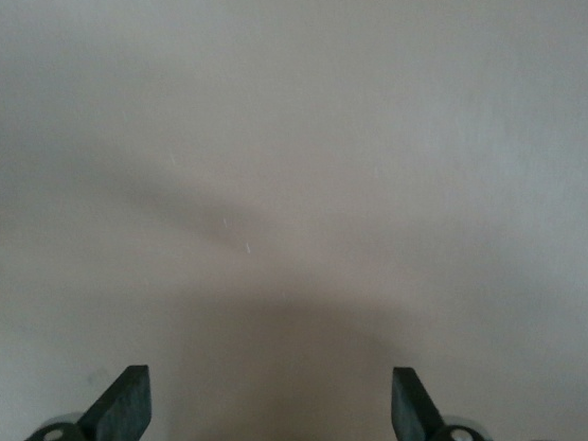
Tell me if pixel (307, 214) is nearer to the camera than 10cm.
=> no
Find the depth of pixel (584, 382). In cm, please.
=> approx. 34.2cm
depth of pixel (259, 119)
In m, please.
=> approx. 0.287m
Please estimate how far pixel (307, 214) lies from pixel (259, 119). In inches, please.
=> approx. 3.0in
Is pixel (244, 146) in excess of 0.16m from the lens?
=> yes
